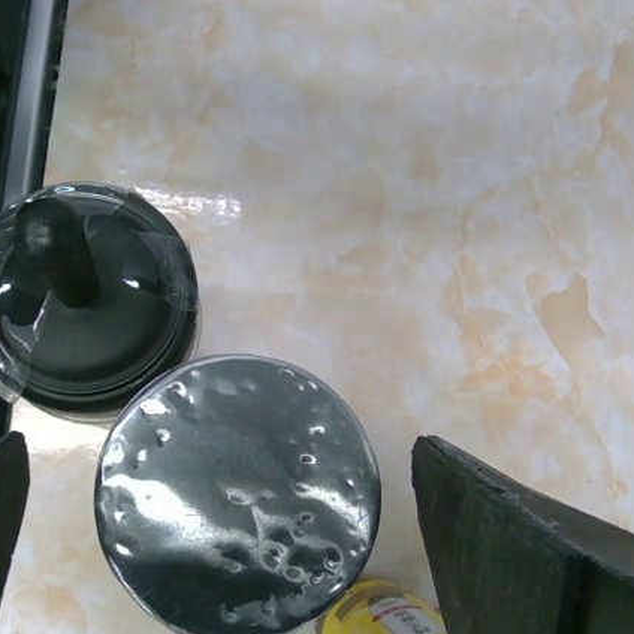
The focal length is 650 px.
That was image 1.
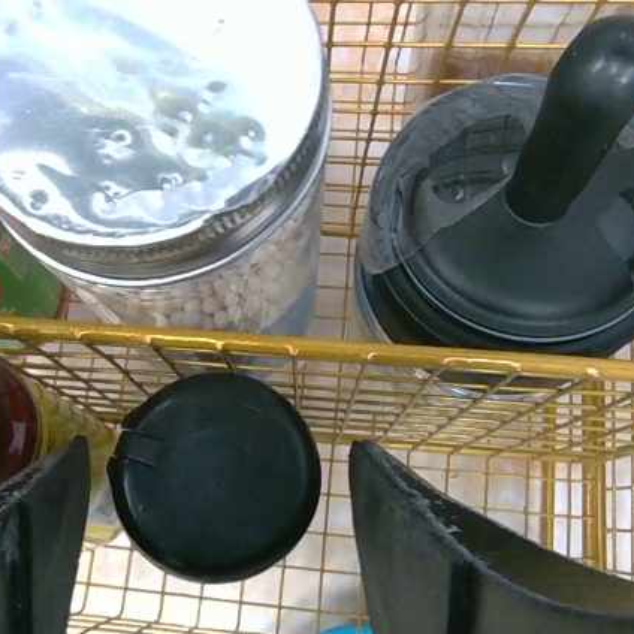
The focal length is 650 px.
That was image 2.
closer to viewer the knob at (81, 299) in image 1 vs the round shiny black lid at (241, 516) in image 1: The round shiny black lid.
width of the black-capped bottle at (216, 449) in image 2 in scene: 4.1 cm.
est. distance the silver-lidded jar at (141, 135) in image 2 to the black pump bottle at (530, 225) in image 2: 7.4 cm.
